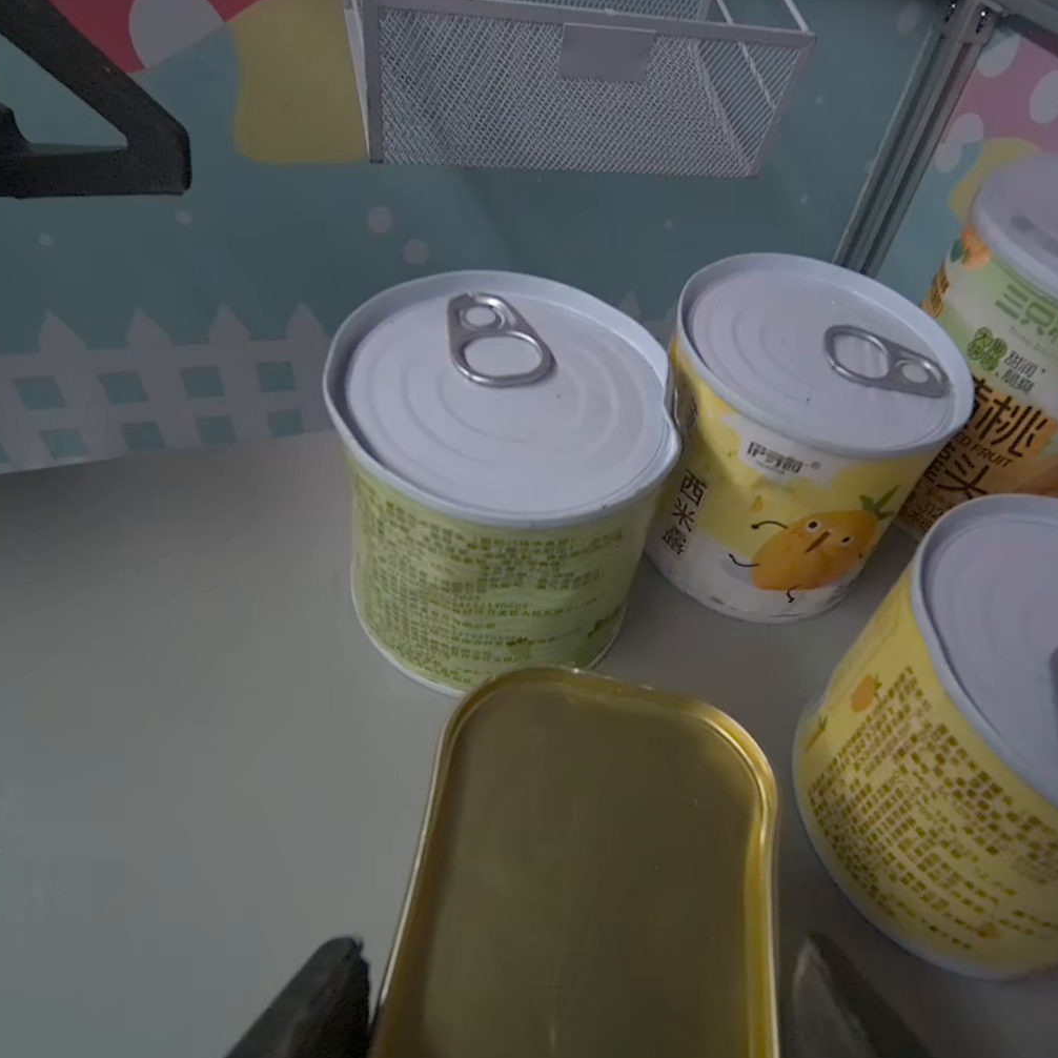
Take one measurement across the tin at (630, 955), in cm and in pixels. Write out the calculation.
Physical span ≈ 5.2 cm
Edge pixels: (391, 955), (776, 955)
Span in pixels = 776 − 391 = 385 px
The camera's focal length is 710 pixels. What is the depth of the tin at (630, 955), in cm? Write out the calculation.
Depth = focal length × physical span / span in pixels = 710 × 5.2 / 385 = 9.6 cm
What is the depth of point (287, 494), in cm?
20.2
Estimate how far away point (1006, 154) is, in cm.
57.8
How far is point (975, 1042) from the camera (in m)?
0.144
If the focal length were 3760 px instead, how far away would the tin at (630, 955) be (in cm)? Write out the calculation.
Depth = focal length × physical span / span in pixels = 3760 × 5.2 / 385 = 50.8 cm
